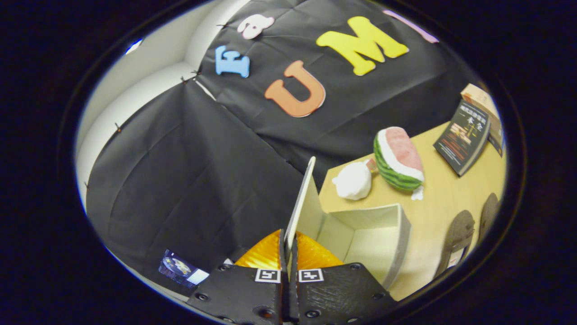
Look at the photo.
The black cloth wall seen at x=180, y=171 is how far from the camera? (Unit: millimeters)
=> 687 millimeters
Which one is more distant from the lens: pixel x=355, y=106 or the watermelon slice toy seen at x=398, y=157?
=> pixel x=355, y=106
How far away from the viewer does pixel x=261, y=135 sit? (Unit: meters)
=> 0.985 meters
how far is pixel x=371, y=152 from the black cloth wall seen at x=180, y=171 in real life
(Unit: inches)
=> 44.8 inches
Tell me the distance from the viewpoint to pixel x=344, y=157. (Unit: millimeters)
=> 853 millimeters
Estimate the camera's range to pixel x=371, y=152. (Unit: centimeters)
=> 74.0 centimeters
